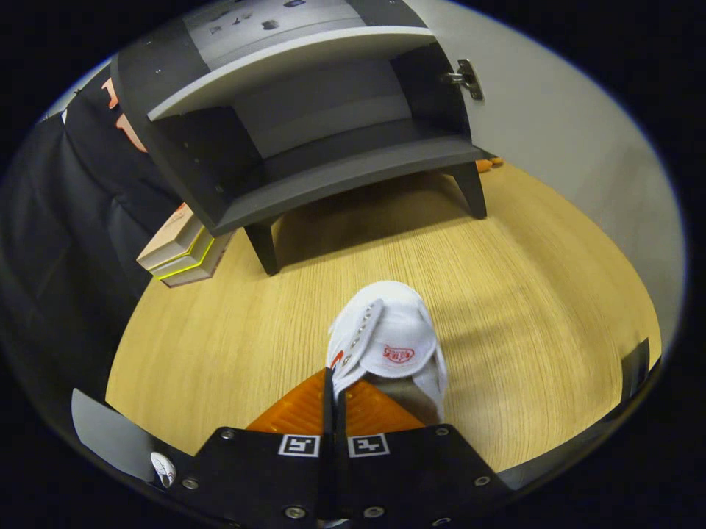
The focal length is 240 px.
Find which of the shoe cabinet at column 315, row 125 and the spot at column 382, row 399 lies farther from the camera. the shoe cabinet at column 315, row 125
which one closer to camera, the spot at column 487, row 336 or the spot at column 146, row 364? the spot at column 487, row 336
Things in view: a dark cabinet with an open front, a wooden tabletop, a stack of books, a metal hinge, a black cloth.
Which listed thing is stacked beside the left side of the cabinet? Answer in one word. Books
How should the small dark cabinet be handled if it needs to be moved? Hold it firmly by its sturdy body rather than by the exposed hinge or thin legs, and keep it level.
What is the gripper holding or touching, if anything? The gripper's orange fingers appear to be at the white shoe, touching or gripping it.
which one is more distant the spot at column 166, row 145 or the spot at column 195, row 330 the spot at column 195, row 330
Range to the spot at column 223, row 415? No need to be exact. 7 in
